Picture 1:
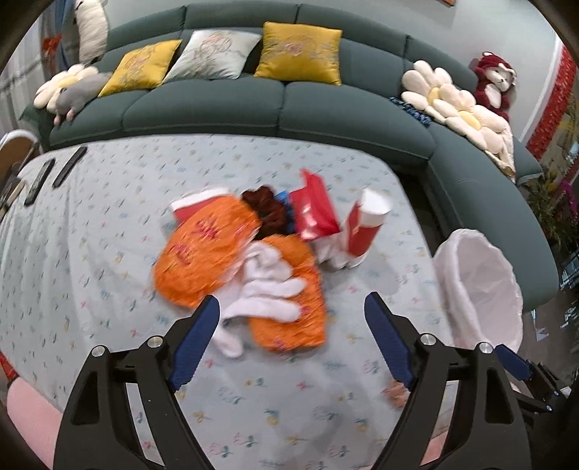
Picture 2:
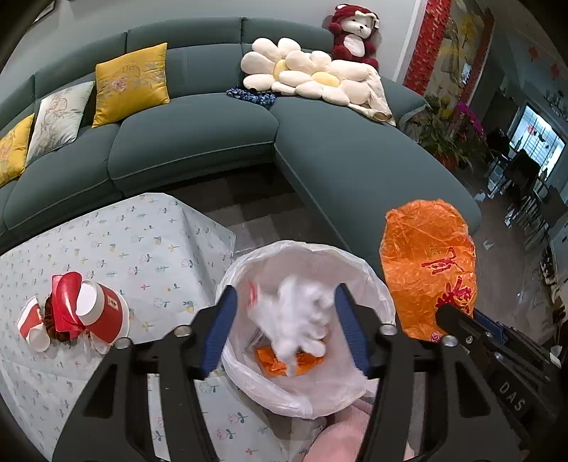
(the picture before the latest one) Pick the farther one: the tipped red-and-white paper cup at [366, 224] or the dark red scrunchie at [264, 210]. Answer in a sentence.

The dark red scrunchie is further away.

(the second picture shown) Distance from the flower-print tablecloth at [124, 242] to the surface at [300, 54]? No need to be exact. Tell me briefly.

Around 132 centimeters.

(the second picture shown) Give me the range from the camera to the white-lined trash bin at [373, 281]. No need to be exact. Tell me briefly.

Roughly 31 centimeters from the viewpoint.

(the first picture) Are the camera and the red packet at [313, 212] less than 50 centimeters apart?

Yes.

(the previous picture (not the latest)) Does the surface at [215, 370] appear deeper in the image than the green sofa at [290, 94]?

No.

